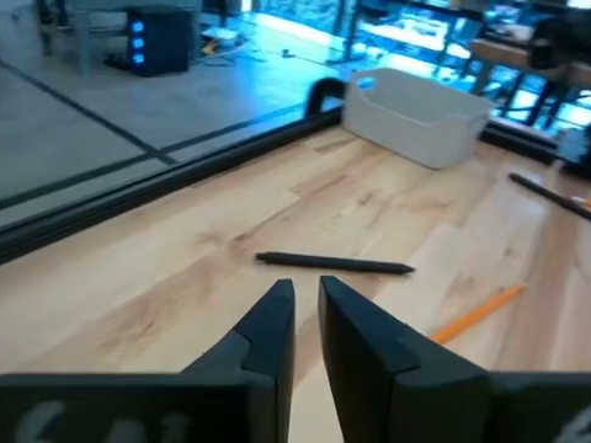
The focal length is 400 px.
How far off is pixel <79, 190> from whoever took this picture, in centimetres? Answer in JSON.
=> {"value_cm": 172.5}
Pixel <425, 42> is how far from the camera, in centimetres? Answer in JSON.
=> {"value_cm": 393.2}
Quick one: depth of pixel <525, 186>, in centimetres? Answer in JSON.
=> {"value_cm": 58.0}
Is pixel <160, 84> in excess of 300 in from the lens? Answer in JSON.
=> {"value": false}
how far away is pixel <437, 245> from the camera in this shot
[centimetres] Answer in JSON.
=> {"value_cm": 41.8}
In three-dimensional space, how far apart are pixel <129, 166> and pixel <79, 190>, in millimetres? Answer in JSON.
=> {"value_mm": 298}
